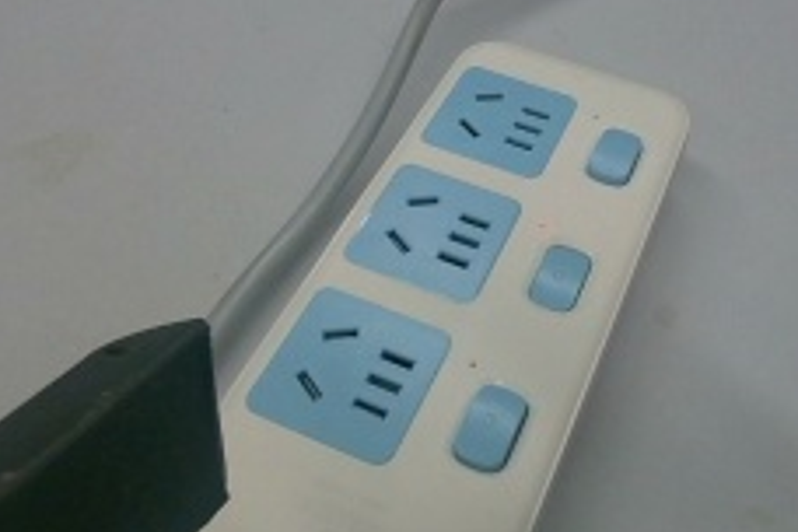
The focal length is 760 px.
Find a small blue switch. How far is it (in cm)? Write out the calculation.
Pixel: (488, 432)
Endpoints: (475, 465), (508, 388)
Span in the image = √((508 - 475)² + (465 - 388)²) = 84 px
True span ≈ 1.8 cm
Distance = focal length × true span / span in the image = 760 × 1.8 / 84 = 16.3 cm
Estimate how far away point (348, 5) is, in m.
0.277
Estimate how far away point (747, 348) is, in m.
0.206
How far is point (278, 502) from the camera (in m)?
0.148
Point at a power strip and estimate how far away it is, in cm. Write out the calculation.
Pixel: (400, 400)
Endpoints: (277, 316), (571, 430)
Span in the image = √((571 - 277)² + (430 - 316)²) = 315 px
True span ≈ 7.0 cm
Distance = focal length × true span / span in the image = 760 × 7.0 / 315 = 16.9 cm
